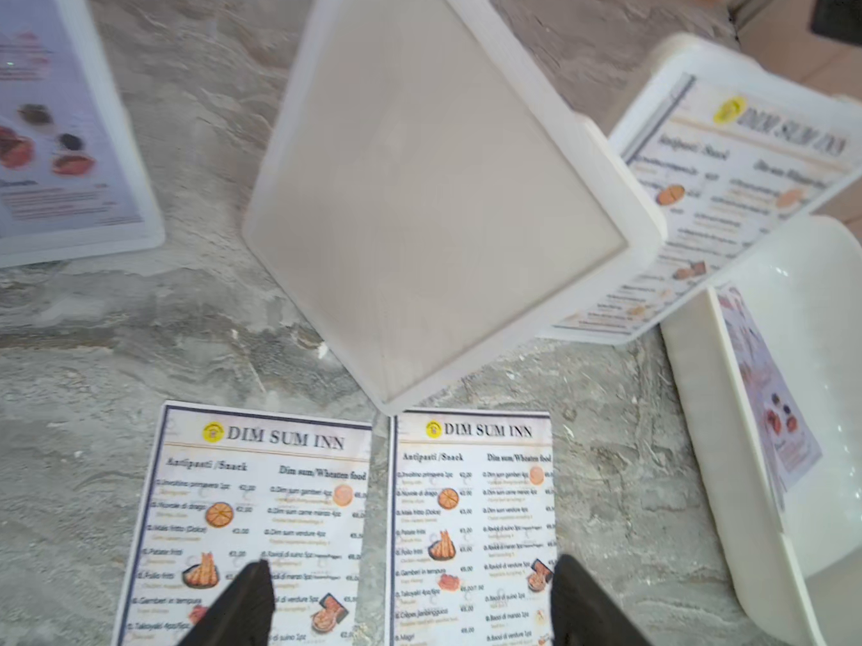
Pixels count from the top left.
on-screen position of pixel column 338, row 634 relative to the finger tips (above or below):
Below.
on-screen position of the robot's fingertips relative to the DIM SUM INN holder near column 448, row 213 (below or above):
Below.
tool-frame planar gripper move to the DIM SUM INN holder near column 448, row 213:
1.8 centimeters to the right, then 4.3 centimeters up.
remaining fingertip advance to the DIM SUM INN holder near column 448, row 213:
14.2 centimeters.
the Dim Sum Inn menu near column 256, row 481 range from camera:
28.2 centimeters.
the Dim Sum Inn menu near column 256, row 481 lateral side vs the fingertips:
Left.
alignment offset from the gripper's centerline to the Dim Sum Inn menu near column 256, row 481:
10.0 centimeters to the left, then 12.1 centimeters down.
